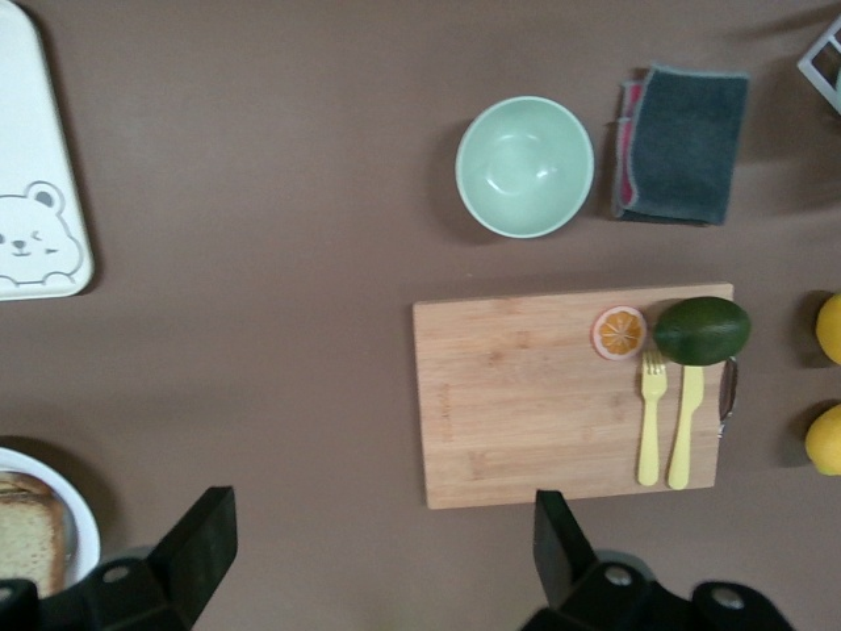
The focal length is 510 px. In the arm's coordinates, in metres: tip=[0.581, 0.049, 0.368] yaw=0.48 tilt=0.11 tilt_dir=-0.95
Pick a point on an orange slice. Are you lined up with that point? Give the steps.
Orange slice: pixel (620, 331)
Where the gripper would land: (403, 295)
Gap right in the picture ≈ 0.222 m
Gap up in the picture ≈ -0.039 m
Picture right, in the arm's axes = (cos(yaw), sin(yaw)) = (cos(0.48), sin(0.48)) = (0.887, 0.462)
Picture up, in the arm's axes = (-sin(yaw), cos(yaw)) = (-0.462, 0.887)
Move = gap right * picture right + gap up * picture up = 0.222 * (0.887, 0.462) + (-0.039) * (-0.462, 0.887) = (0.215, 0.068) m
Target = tip + move = (0.581, 0.049) + (0.215, 0.068) = (0.796, 0.117) m
Distance to move = sqrt(0.215^2 + 0.068^2) = 0.225 m
Lined up (within 0.02 m)? 0.225 >= 0.02, so no
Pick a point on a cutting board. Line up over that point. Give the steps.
Cutting board: pixel (527, 413)
Where the gripper would land: (403, 295)
Gap right in the picture ≈ 0.130 m
Gap up in the picture ≈ -0.129 m
Picture right, in the arm's axes = (cos(yaw), sin(yaw)) = (cos(0.48), sin(0.48)) = (0.887, 0.462)
Picture up, in the arm's axes = (-sin(yaw), cos(yaw)) = (-0.462, 0.887)
Move = gap right * picture right + gap up * picture up = 0.130 * (0.887, 0.462) + (-0.129) * (-0.462, 0.887) = (0.175, -0.054) m
Target = tip + move = (0.581, 0.049) + (0.175, -0.054) = (0.756, -0.005) m
Distance to move = sqrt(0.175^2 + (-0.054)^2) = 0.183 m
Lined up before the move (within 0.02 m)? 0.183 >= 0.02, so no
